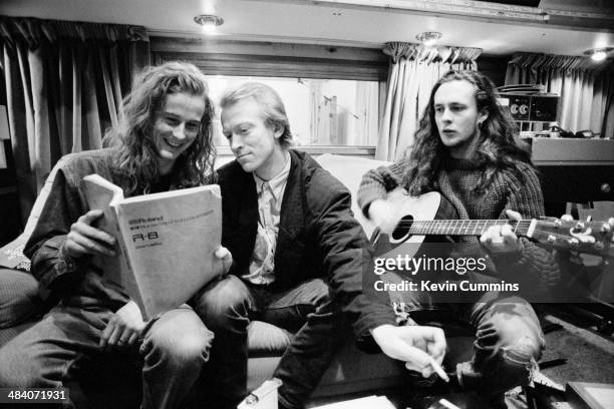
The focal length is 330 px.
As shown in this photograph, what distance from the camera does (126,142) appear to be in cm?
108

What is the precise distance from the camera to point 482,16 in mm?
1942

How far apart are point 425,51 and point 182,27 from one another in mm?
1727

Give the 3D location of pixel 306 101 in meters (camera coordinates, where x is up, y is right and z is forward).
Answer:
(1.23, -0.01, 3.89)

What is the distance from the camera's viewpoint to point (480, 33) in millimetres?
2207

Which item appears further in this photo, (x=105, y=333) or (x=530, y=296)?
(x=530, y=296)

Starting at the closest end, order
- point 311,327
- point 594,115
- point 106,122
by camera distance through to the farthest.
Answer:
point 311,327 → point 106,122 → point 594,115

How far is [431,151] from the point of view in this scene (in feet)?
4.66

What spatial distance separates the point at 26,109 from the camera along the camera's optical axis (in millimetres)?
2037

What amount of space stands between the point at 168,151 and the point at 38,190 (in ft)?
5.10

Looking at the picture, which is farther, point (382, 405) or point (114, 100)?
point (114, 100)

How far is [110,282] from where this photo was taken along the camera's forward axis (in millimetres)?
966

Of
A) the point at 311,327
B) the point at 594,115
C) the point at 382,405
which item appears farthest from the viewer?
the point at 594,115

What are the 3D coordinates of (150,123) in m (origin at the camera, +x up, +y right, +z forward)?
(0.27, -0.52, 1.08)

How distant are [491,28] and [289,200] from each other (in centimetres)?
195

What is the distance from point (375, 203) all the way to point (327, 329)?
60 centimetres

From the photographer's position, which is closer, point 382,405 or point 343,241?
point 382,405

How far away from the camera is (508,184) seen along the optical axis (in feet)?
4.03

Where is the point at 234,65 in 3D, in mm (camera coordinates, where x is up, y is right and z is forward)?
(1028, -538, 2414)

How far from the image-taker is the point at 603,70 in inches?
111

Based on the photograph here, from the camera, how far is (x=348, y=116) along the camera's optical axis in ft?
12.2

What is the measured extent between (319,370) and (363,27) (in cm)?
201

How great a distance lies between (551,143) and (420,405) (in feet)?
5.88
